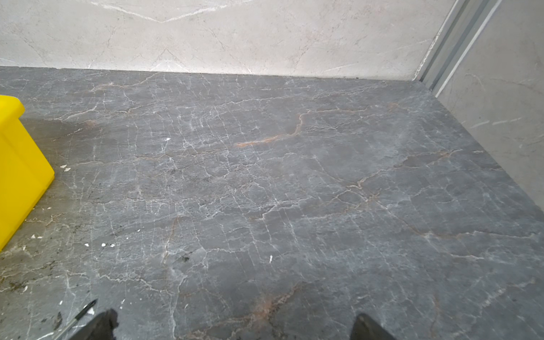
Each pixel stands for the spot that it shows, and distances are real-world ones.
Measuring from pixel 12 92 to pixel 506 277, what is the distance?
23.02 inches

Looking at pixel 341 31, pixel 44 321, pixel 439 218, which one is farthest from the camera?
pixel 341 31

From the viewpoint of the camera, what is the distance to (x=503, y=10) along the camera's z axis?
384 mm

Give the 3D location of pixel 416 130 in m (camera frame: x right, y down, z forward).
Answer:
(0.179, -0.046, 0.344)

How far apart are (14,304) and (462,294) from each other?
32.3 cm

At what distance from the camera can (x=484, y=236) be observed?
0.785 feet

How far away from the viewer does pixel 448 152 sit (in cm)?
31.8

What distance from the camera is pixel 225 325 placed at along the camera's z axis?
0.154 meters

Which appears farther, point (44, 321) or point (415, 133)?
point (415, 133)

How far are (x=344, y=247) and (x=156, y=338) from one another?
155mm

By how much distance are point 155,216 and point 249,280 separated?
99 mm

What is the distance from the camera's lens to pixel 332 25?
1.325ft

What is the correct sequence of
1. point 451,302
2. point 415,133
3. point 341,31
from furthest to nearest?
point 341,31, point 415,133, point 451,302

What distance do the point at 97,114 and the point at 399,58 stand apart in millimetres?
472

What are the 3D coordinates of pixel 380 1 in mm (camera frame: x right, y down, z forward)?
(151, -227, 394)

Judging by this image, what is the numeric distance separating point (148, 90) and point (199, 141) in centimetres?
14.0

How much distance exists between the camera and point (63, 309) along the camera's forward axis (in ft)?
0.460

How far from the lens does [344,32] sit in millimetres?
411

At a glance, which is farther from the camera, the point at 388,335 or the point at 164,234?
the point at 164,234

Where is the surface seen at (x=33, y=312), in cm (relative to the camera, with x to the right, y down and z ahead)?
(-16.2, 9.1, 13.6)

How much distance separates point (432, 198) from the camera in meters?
0.262

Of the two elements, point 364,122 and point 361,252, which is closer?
point 361,252

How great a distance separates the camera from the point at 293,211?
226mm
